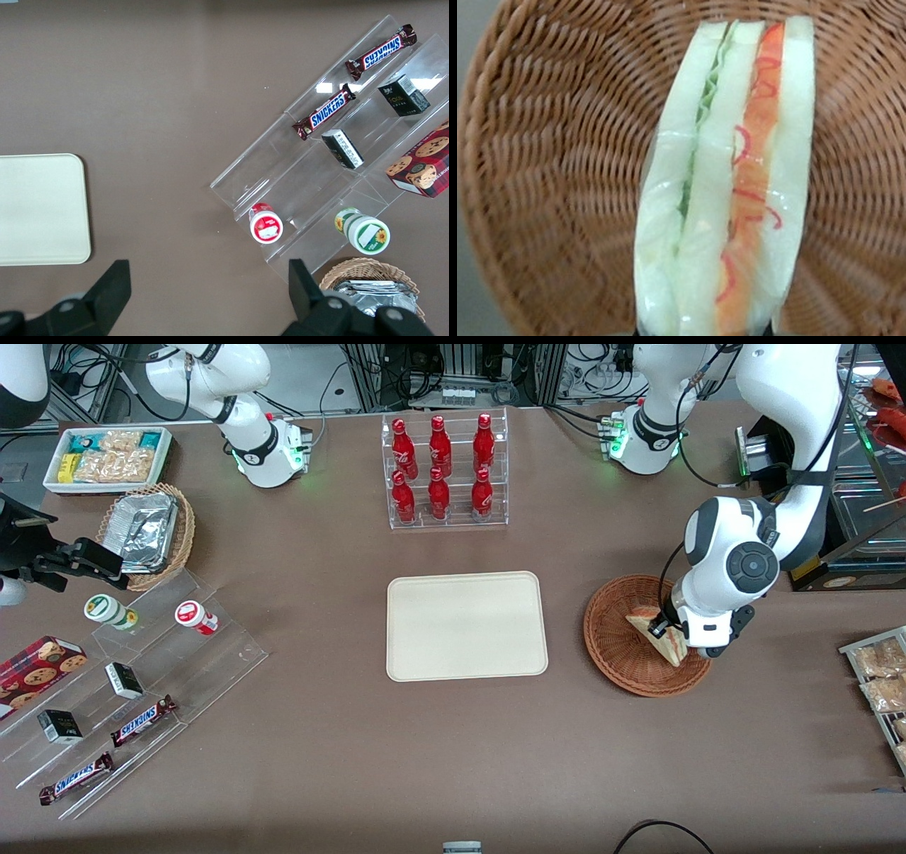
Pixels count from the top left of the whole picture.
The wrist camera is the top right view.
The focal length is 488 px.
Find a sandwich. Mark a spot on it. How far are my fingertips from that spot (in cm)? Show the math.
Where the fingertips would meet: pixel (712, 312), depth: about 16.3 cm
Sandwich: pixel (727, 213), depth: about 14.5 cm
Forward = object depth - fingertip depth = 14.5 - 16.3 = -1.8 cm
Right of the fingertips: about 0.6 cm
Down from the fingertips: about -3.6 cm
Distance = sqrt(forward^2 + right^2 + down^2) = sqrt((-1.8)^2 + 0.6^2 + (-3.6)^2) = 4.1 cm
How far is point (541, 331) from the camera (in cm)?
26.8
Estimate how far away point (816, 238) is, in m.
0.28
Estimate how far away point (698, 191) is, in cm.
14.9
